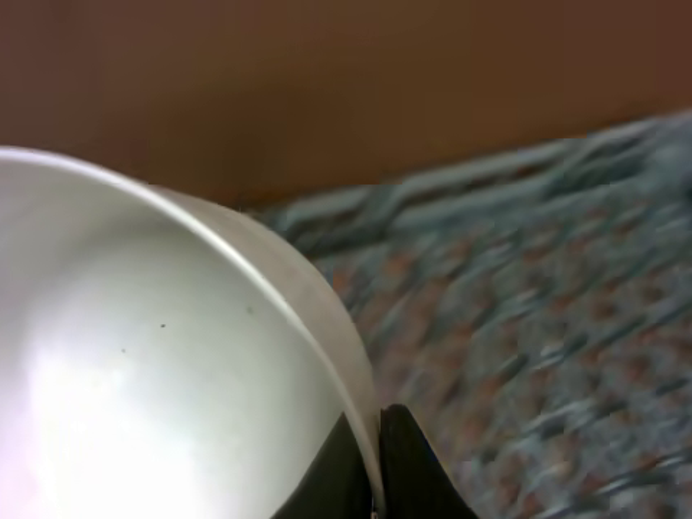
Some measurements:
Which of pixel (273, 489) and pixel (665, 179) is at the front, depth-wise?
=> pixel (273, 489)
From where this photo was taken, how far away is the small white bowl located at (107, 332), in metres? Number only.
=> 0.120
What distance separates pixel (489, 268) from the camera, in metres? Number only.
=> 0.434
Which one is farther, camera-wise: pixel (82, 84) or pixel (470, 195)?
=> pixel (470, 195)
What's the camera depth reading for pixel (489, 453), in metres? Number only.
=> 0.365
